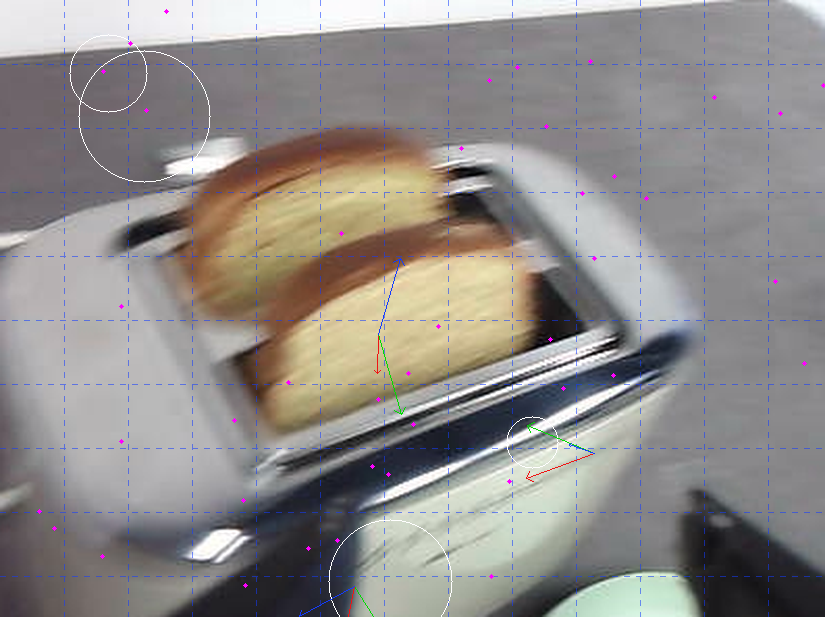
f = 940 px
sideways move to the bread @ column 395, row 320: left by 4 centimeters
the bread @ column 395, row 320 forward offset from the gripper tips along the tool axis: 18 centimeters
